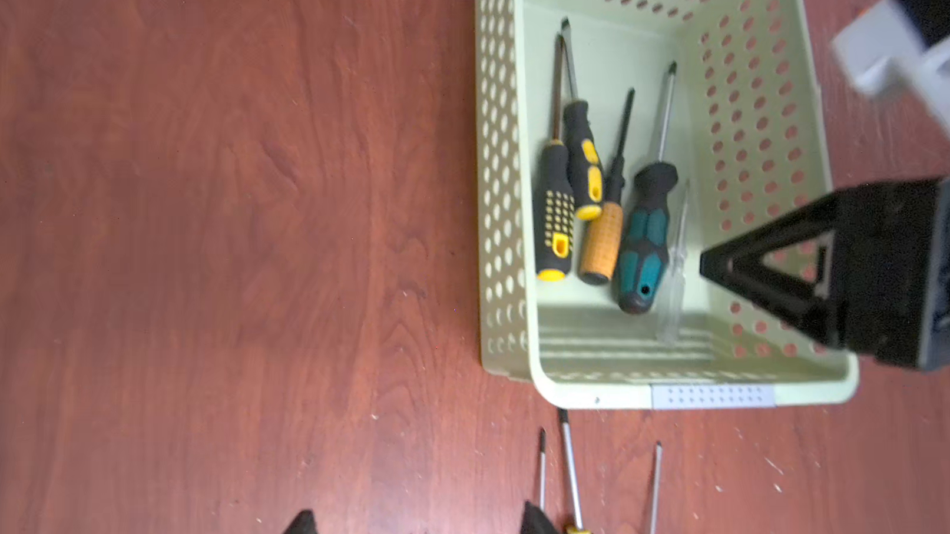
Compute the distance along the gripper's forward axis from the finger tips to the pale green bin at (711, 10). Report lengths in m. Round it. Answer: 0.31 metres
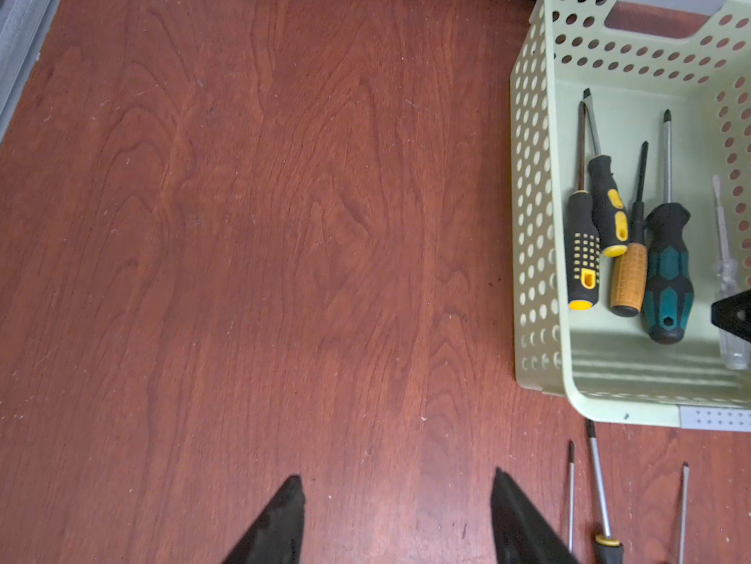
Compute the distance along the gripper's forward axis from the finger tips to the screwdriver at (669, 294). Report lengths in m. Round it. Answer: 0.17 metres
